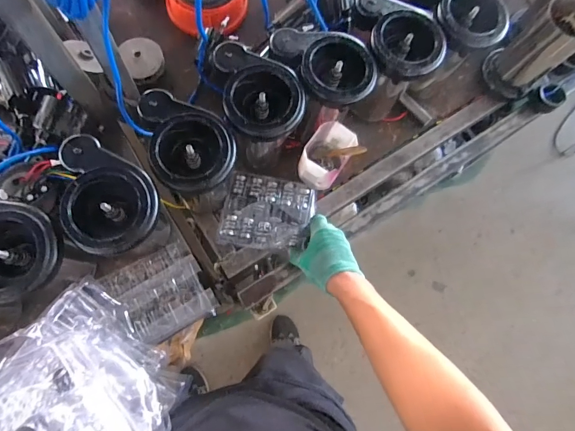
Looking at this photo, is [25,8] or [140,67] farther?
[140,67]

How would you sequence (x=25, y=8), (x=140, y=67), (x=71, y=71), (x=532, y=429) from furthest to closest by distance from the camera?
1. (x=532, y=429)
2. (x=140, y=67)
3. (x=71, y=71)
4. (x=25, y=8)

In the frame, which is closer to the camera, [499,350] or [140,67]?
[140,67]

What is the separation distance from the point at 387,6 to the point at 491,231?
4.132 feet

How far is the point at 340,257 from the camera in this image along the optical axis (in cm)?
51.7

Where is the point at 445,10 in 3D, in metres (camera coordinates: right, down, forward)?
(0.250, -0.328, 0.569)

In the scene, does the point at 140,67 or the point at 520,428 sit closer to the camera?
the point at 140,67

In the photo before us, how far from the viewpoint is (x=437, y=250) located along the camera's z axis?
1534 mm

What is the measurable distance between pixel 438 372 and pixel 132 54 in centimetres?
71.2

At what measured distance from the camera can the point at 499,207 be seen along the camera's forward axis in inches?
60.24

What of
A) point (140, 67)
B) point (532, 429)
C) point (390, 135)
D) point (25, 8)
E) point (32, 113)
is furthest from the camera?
point (532, 429)

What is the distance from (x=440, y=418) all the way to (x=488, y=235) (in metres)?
1.34

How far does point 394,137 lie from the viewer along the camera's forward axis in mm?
713

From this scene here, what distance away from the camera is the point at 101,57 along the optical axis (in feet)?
1.60

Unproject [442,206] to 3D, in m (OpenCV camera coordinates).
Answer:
(0.664, -0.038, 1.540)

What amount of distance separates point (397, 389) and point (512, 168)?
4.715 ft

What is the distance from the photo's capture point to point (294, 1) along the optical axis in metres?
0.67

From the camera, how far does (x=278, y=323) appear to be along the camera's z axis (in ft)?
4.30

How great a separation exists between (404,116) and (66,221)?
2.054 ft

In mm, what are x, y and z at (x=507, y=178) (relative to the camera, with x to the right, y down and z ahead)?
(923, -154, 1528)

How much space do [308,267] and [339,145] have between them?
246 mm

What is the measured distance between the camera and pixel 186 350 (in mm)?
1223

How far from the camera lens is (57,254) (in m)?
0.42
